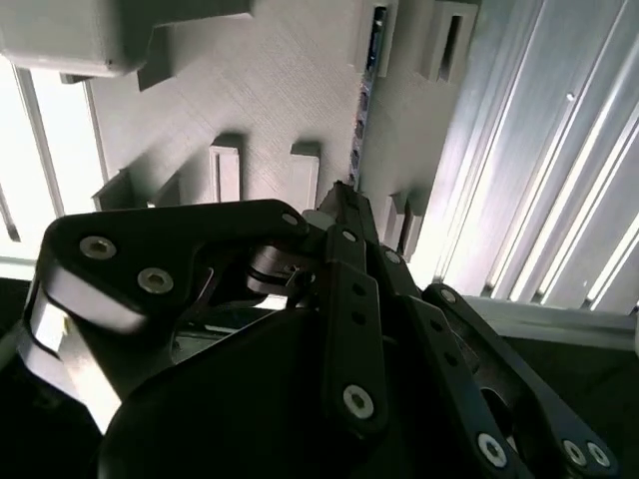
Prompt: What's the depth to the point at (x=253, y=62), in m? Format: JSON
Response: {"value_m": 0.215}

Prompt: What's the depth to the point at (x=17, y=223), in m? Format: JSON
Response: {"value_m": 0.287}

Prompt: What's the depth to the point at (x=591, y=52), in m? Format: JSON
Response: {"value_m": 0.210}

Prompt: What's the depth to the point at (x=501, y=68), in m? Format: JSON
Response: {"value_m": 0.217}

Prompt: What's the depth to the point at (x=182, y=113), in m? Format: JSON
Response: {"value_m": 0.230}

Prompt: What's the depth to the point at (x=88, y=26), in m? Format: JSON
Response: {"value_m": 0.083}

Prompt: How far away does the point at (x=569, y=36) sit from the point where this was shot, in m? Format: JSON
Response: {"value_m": 0.207}

